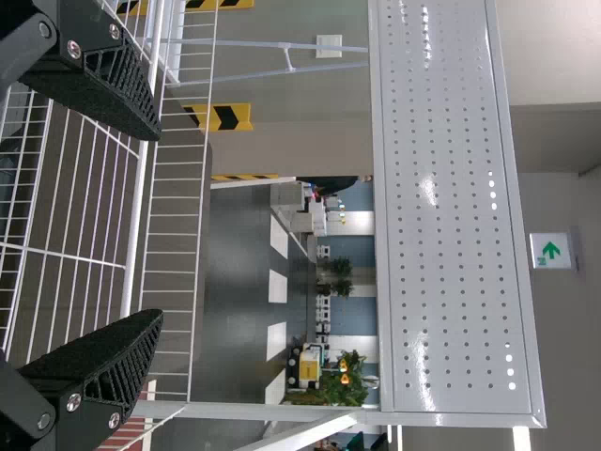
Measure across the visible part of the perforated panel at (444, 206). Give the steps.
True span ≈ 19.2 cm
Endpoints: (376, 211), (519, 202)
Span in the image = √((519 - 376)² + (211 - 202)²) = 143 px
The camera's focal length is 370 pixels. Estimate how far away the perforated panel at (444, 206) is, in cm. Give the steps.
Depth = focal length · true span / span in the image = 370 · 19.2 / 143 = 49.7 cm
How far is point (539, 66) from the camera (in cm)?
157.3
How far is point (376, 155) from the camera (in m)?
0.52
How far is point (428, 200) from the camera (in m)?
0.50
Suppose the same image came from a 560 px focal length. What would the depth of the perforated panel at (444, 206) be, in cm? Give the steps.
Depth = focal length · true span / span in the image = 560 · 19.2 / 143 = 75.2 cm
